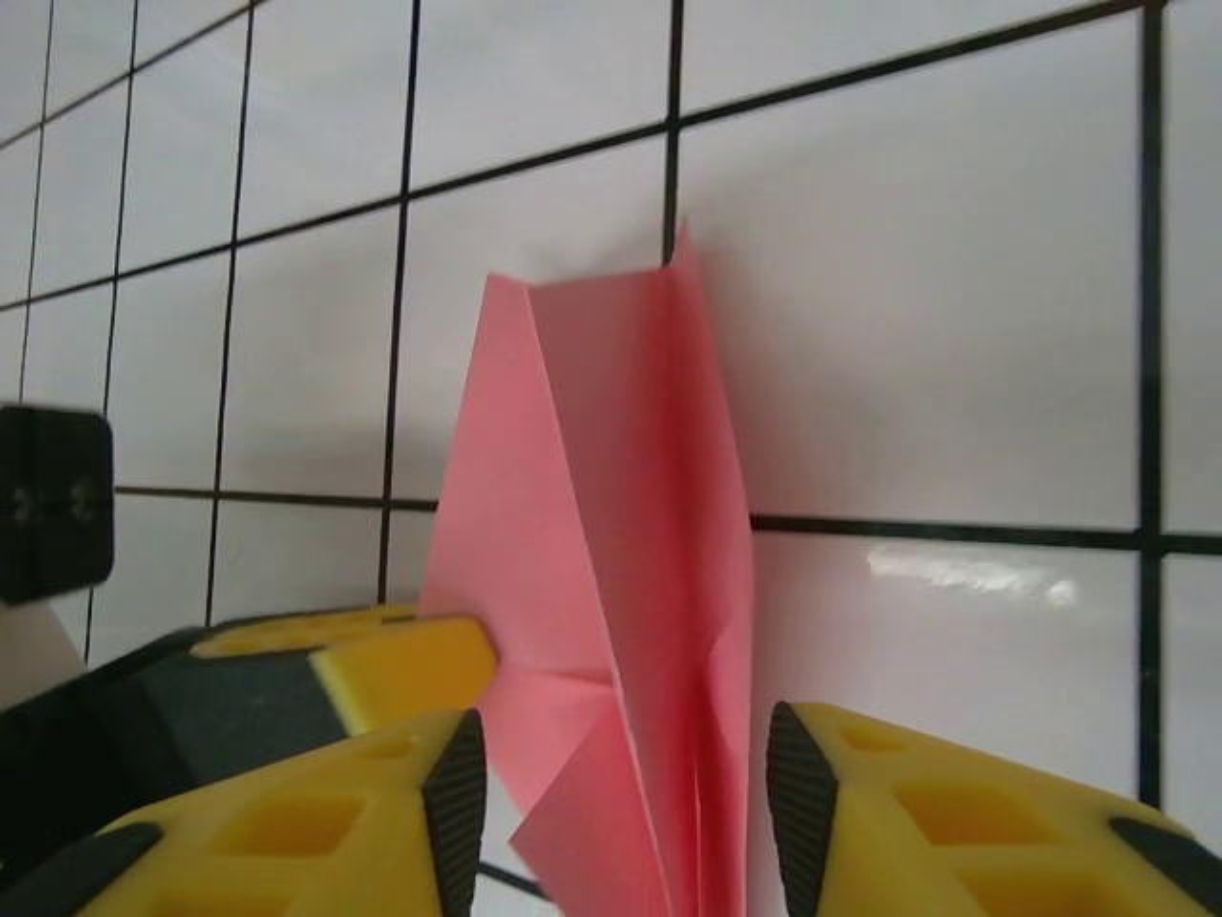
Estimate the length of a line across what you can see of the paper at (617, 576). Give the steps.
Actual span ~ 7.8 cm
Endpoints: (426, 576), (751, 576)
Span in pixels = 751 - 426 = 325 px
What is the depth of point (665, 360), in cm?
17.7
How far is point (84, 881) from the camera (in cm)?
5.6
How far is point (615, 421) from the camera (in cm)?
16.0
